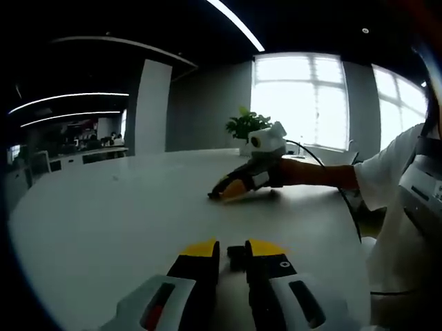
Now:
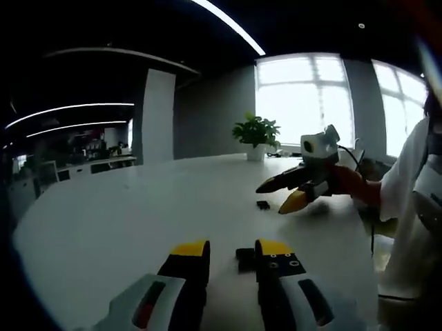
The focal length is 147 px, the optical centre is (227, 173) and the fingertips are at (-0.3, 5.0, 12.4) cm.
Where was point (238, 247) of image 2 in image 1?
[229, 245]
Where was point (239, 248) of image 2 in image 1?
[231, 246]
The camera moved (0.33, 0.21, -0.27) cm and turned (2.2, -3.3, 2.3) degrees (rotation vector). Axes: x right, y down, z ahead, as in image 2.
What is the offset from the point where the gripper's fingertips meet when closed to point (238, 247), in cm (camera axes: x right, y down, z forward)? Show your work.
Match in image 1: (229, 245)
Lens distortion: small
Without the rotation = (229, 245) rotated by (-2.2, 3.3, -2.3) degrees = (241, 252)
Disparity in y = 252 - 247 = 5 px, too small to triangulate
Depth by eye ≈ 15.3 cm
Right of the camera ≈ 1.2 cm
Down from the camera ≈ 8.5 cm
From the fingertips = (right, down, depth) - fingertips = (1.2, 8.5, 15.3) - (-0.3, 5.0, 12.4) = (1.5, 3.5, 2.9) cm
If I closed now, would that point be between the fingertips? no
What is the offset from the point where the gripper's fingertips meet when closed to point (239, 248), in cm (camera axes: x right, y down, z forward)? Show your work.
Match in image 1: (231, 246)
Lens distortion: small
Without the rotation = (231, 246) rotated by (-2.2, 3.3, -2.3) degrees = (243, 253)
Disparity in y = 253 - 248 = 5 px, too small to triangulate
Depth by eye ≈ 13.9 cm
Right of the camera ≈ 1.3 cm
Down from the camera ≈ 7.9 cm
From the fingertips = (right, down, depth) - fingertips = (1.3, 7.9, 13.9) - (-0.3, 5.0, 12.4) = (1.6, 2.9, 1.5) cm
If I closed now, would that point be between the fingertips? no
